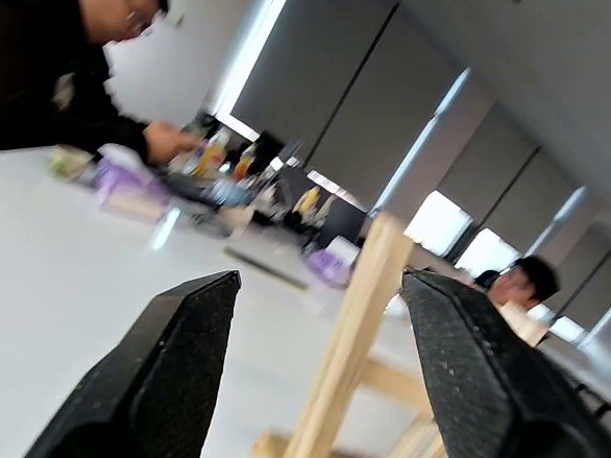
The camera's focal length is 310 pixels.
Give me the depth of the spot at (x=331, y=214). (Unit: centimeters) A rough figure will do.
113 centimeters.

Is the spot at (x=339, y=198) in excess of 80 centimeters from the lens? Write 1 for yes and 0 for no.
1

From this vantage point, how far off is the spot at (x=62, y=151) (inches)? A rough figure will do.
22 inches.

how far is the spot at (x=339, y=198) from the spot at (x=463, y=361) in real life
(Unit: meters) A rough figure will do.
1.07 meters.

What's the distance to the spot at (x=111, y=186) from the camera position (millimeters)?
565 millimeters.

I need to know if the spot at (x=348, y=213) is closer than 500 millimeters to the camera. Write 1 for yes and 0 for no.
0

